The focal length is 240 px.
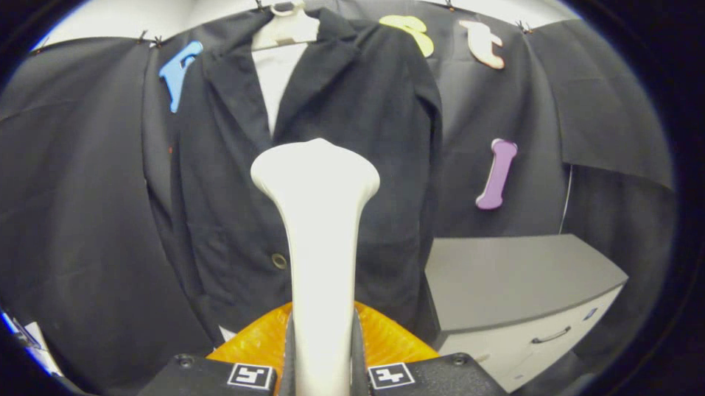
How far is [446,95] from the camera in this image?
0.69 m

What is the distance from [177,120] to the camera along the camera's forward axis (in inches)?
11.40

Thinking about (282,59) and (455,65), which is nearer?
(282,59)

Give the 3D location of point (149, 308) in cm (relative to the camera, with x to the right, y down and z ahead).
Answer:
(-93.3, 58.9, 66.4)

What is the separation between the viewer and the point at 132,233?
63.2 cm

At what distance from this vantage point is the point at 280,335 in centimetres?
9.1

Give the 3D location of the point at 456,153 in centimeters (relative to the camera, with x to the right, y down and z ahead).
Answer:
(35.6, -17.6, 74.2)

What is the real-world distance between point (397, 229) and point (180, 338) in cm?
135.7

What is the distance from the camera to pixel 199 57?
0.907 feet

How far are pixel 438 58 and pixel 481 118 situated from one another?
0.29 m

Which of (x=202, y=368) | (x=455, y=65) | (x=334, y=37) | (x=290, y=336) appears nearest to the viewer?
(x=202, y=368)

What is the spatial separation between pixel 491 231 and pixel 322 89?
2.877ft

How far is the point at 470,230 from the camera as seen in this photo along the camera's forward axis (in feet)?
2.73

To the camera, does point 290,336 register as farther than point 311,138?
No

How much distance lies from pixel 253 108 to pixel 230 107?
0.114ft

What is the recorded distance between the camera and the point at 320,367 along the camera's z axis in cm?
8.4

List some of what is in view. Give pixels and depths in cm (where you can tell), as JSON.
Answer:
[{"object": "black jacket", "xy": [233, 162], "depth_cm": 28.8}, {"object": "white hanger", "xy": [288, 23]}, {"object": "white garment steamer", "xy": [320, 250], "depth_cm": 12.0}, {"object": "brass button", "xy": [278, 260], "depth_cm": 30.1}, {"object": "white shirt", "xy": [276, 81], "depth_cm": 29.1}, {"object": "grey-topped cabinet", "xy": [512, 288], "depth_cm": 29.9}]

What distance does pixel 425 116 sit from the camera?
0.29 metres
